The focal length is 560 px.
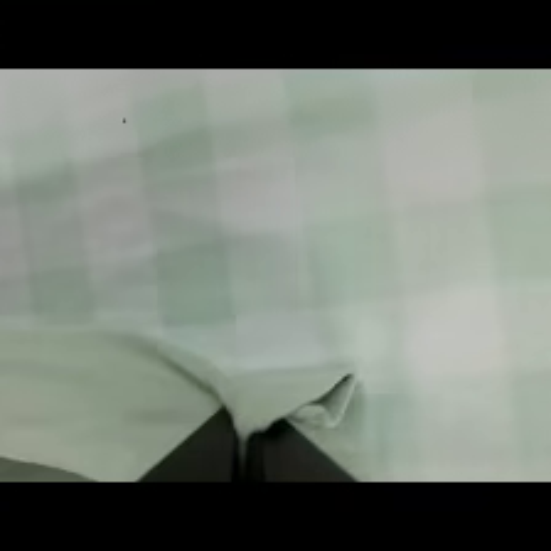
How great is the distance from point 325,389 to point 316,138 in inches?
4.75

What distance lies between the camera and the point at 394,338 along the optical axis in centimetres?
26.4

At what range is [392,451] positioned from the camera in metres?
0.268

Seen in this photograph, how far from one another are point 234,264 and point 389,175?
0.280 feet

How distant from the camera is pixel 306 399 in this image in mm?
276

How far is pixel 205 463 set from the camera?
140 millimetres

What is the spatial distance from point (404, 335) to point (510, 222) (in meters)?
0.067

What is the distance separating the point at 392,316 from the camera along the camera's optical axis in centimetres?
26.4

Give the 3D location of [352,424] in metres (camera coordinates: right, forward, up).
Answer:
(0.055, 0.272, -0.057)

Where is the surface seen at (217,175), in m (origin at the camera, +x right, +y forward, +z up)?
(-0.011, 0.285, 0.066)

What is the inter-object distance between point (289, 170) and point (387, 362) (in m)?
0.103

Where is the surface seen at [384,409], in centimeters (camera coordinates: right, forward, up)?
(6.9, 26.8, -4.9)

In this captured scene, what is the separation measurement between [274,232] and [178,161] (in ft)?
0.208

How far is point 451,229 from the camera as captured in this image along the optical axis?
25.3cm

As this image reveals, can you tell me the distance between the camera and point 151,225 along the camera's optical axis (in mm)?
298

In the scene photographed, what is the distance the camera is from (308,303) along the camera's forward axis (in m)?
0.275

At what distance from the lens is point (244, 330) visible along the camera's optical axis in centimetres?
28.6
